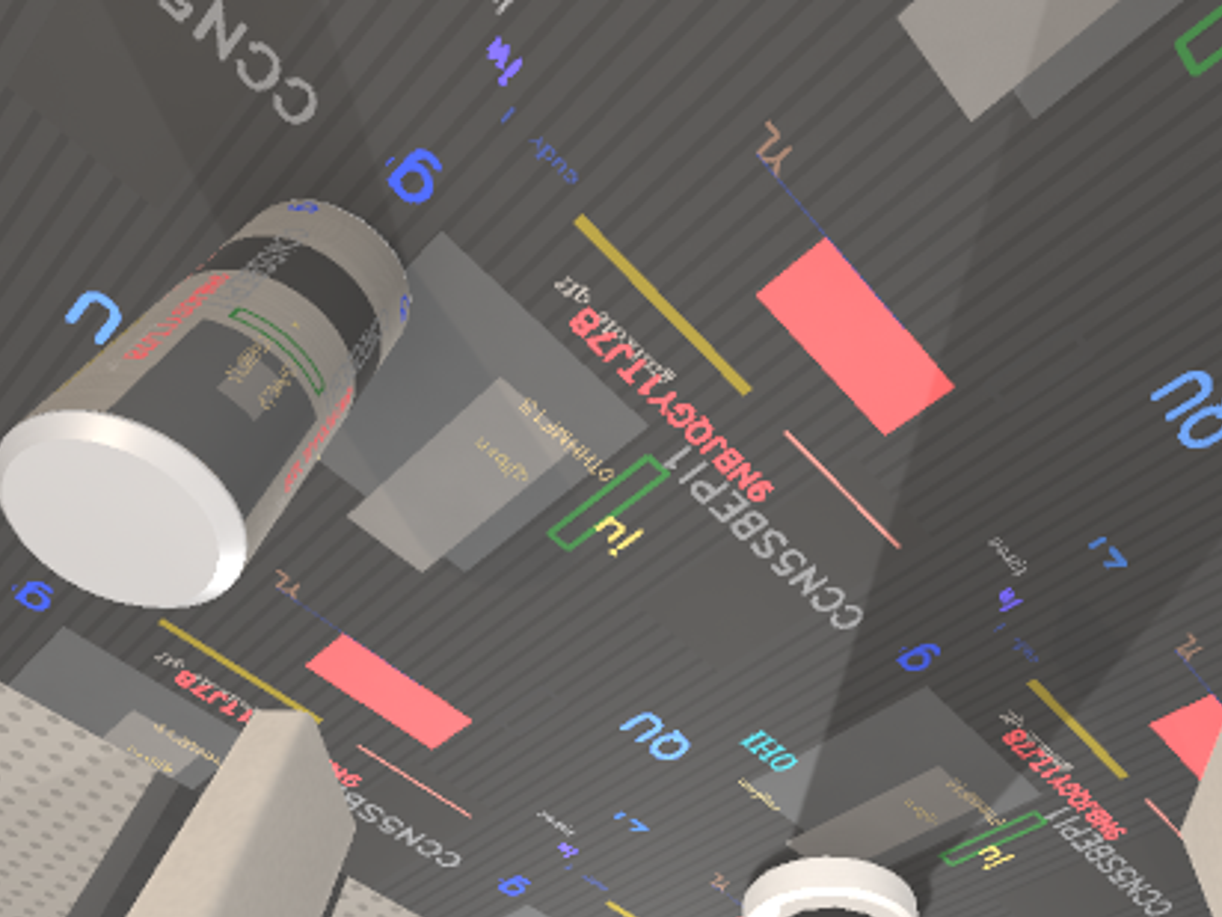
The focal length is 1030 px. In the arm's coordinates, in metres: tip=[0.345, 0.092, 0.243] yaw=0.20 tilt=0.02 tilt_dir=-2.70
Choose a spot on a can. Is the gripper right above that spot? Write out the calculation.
Can: pixel (206, 411)
Where the gripper would land: (785, 102)
Error right in the image ≈ -0.126 m
Error up in the image ≈ -0.034 m
Image right, in the arm's axes = (cos(yaw), sin(yaw)) = (cos(0.20), sin(0.20)) = (0.980, 0.199)
Image up, in the arm's axes = (-sin(yaw), cos(yaw)) = (-0.199, 0.980)
Move = error right × image right + error up × image up = -0.126 × (0.980, 0.199) + (-0.034) × (-0.199, 0.980) = (-0.117, -0.058) m
Target = tip + move = (0.345, 0.092) + (-0.117, -0.058) = (0.228, 0.034) m
Distance to move = √((-0.117)² + (-0.058)²) = 0.131 m
Lined up (within 0.02 m)? 0.131 ≥ 0.02, so no
